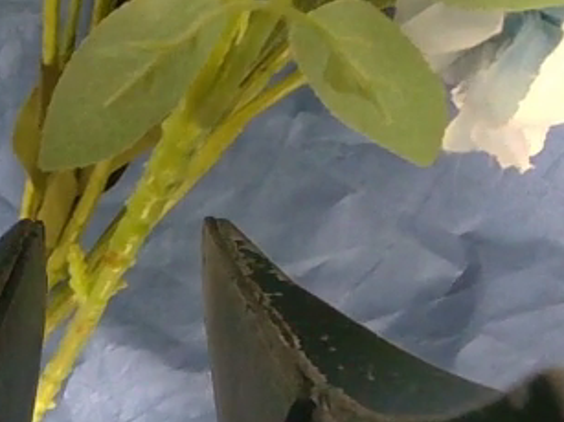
<question>Between the spot at (294, 131) and the spot at (21, 360), what's the distance?
[A] 5.2 centimetres
[B] 8.9 centimetres</question>
<answer>[B] 8.9 centimetres</answer>
<question>How far does the spot at (491, 87) sit from the spot at (563, 235)?
[A] 10.2 centimetres
[B] 6.7 centimetres
[C] 15.4 centimetres
[D] 23.4 centimetres</question>
<answer>[B] 6.7 centimetres</answer>
<question>Give the depth of the spot at (59, 217) relative to the camera.
[A] 15.5 centimetres
[B] 57.5 centimetres
[C] 8.0 centimetres
[D] 29.8 centimetres</question>
<answer>[A] 15.5 centimetres</answer>
<question>Which of the spot at (236, 109) and the spot at (294, 131) is at the front, depth-wise?
[A] the spot at (294, 131)
[B] the spot at (236, 109)</question>
<answer>[B] the spot at (236, 109)</answer>
<question>Looking at this photo, what's the depth of the spot at (539, 265)?
[A] 8.5 centimetres
[B] 18.1 centimetres</question>
<answer>[B] 18.1 centimetres</answer>
<question>Q: distance between the spot at (59, 217) and the spot at (539, 265)?
[A] 22.0 centimetres
[B] 4.6 centimetres
[C] 2.1 centimetres
[D] 10.1 centimetres</question>
<answer>[D] 10.1 centimetres</answer>
<question>quick q: the spot at (563, 235) under 9 centimetres from the cam?
[A] Yes
[B] No</question>
<answer>[B] No</answer>
<question>How far back from the lens is the spot at (491, 87)?
[A] 25.2 centimetres
[B] 17.5 centimetres
[C] 12.1 centimetres</question>
<answer>[C] 12.1 centimetres</answer>
